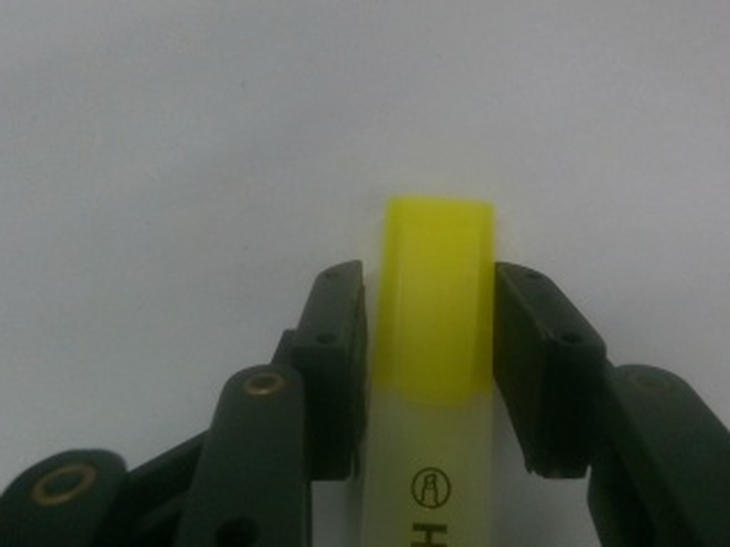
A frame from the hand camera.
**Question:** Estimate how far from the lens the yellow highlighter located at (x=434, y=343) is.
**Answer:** 9.0 centimetres.

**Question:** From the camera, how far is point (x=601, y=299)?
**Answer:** The camera is 11.3 centimetres from point (x=601, y=299).

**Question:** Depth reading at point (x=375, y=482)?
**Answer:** Maybe 8.6 centimetres.

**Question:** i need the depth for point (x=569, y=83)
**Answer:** That's 12.2 centimetres.

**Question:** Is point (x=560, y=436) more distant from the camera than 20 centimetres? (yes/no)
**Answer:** No.

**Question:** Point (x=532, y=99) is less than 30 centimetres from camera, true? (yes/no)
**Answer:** Yes.

